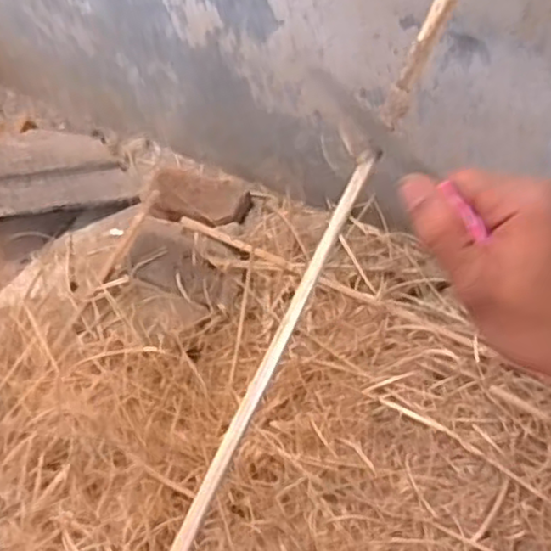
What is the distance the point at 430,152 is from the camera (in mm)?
1009

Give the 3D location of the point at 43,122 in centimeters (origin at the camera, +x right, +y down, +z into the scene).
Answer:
(-47.7, -31.5, 143.7)

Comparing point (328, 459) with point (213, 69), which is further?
point (213, 69)

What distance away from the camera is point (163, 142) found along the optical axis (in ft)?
4.39

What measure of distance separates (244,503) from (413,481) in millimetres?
219

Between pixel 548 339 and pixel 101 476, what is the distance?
0.72 m

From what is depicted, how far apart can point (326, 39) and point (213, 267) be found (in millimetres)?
379

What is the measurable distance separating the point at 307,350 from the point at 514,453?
32.4 centimetres

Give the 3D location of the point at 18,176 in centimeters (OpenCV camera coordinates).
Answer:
(-44.9, -17.3, 121.9)

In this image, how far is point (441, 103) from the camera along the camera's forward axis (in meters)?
0.93

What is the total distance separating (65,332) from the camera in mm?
1046

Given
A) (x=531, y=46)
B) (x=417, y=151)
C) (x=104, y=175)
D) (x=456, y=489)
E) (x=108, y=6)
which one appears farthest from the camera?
(x=104, y=175)

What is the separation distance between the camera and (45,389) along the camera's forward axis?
98.1cm

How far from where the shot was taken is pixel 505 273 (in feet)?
1.02

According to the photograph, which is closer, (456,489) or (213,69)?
(456,489)

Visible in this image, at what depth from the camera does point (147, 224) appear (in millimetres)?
1101

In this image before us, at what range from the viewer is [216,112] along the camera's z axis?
1191 mm

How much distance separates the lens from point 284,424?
916 mm

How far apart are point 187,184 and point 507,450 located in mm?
694

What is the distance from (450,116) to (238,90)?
0.36 metres

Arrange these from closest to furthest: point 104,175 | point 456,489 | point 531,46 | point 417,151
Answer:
point 531,46 → point 456,489 → point 417,151 → point 104,175

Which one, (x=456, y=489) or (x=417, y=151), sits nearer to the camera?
(x=456, y=489)

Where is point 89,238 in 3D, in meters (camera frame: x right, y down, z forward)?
(-0.322, -0.065, 1.202)
